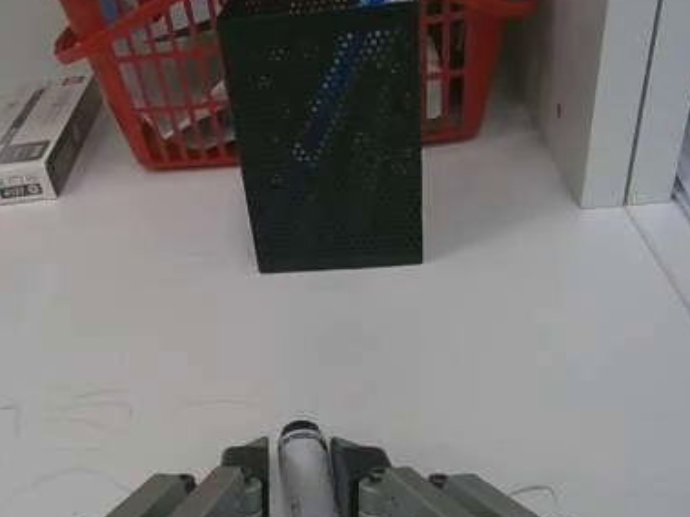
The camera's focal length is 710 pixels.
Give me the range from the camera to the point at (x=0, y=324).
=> 0.30 m
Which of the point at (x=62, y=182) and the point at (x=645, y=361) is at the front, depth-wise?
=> the point at (x=645, y=361)
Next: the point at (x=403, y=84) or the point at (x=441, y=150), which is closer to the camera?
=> the point at (x=403, y=84)
